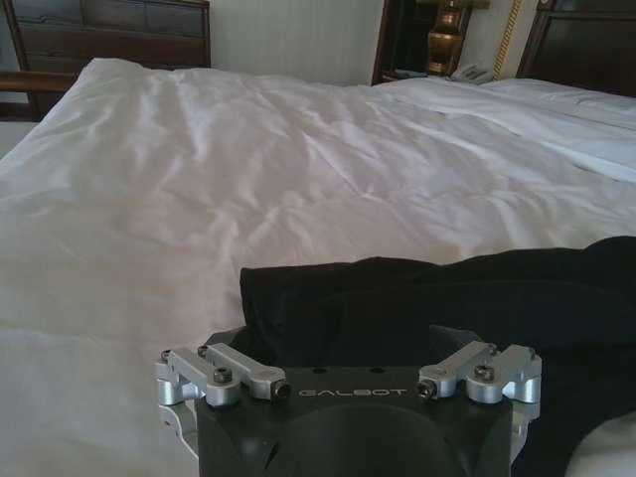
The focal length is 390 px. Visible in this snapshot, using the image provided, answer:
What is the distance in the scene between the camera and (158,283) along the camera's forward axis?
1.099 feet

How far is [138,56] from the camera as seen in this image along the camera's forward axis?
101.71 inches

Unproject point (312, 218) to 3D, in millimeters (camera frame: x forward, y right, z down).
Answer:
(468, -9, -31)

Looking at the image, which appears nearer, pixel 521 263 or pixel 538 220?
pixel 521 263

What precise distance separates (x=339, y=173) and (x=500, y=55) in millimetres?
2237

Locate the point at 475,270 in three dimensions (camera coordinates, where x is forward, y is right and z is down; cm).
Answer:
(36.7, 14.5, 2.5)

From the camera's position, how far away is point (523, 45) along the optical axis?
2.19 m

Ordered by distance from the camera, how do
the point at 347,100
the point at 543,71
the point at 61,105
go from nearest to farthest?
the point at 61,105 → the point at 347,100 → the point at 543,71

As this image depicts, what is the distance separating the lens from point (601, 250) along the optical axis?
0.42 m

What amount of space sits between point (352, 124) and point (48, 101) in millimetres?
2527

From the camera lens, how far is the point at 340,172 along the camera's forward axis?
636 mm

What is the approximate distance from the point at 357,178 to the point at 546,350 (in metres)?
0.39

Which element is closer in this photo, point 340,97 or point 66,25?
point 340,97

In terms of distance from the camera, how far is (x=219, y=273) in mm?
363

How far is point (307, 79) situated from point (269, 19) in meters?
0.57

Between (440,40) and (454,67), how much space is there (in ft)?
0.86

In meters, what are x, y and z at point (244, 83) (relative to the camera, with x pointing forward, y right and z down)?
(1.299, -0.251, -0.531)

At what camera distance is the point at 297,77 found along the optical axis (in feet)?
11.43

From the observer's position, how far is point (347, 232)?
445mm

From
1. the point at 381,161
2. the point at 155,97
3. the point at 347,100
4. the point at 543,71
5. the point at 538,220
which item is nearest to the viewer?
the point at 538,220

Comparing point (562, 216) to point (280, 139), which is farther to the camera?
point (280, 139)

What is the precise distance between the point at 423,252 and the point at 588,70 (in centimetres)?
201.9

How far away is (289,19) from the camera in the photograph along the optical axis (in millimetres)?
3249
